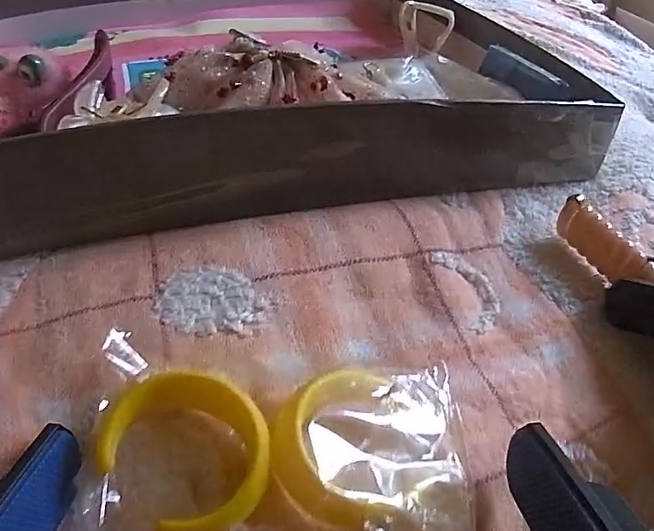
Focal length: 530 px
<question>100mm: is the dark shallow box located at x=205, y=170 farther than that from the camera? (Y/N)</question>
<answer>Y</answer>
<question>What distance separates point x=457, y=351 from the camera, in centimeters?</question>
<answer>approx. 14.2cm</answer>
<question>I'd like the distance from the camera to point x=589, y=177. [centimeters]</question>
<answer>approx. 22.2cm</answer>
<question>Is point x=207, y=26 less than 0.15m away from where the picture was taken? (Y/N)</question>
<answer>N</answer>
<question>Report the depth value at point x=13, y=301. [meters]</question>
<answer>approx. 0.126m</answer>
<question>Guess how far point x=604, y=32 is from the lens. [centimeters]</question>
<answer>approx. 51.9cm</answer>
